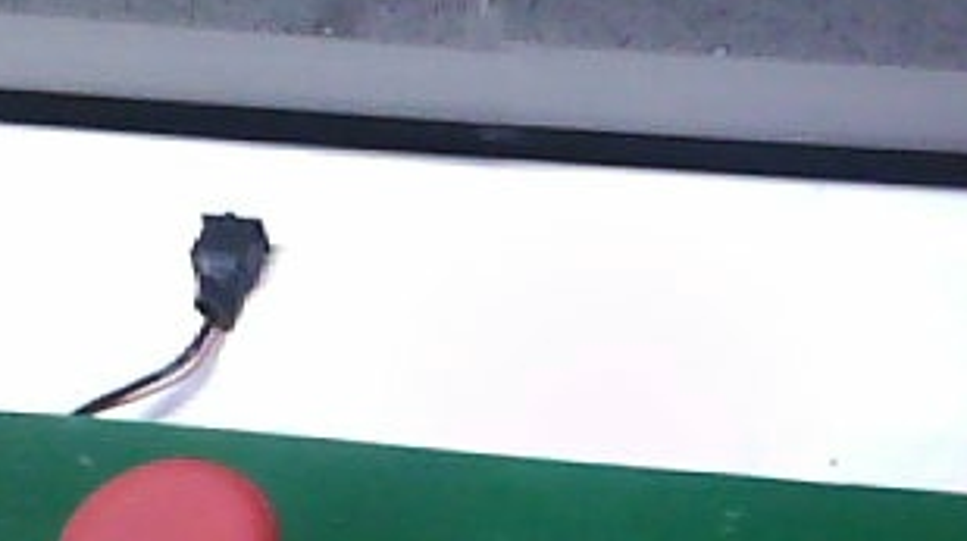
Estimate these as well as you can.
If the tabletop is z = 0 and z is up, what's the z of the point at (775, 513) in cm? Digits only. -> 7.2
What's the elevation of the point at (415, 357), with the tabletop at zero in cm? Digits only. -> 0.0
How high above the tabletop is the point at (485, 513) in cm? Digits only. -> 7.2
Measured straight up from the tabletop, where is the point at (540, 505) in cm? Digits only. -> 7.2
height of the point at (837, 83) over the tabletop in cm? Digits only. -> 3.5
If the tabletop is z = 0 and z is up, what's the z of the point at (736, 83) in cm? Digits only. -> 3.1
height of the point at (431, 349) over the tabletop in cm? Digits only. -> 0.0
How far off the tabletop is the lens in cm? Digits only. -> 36.5
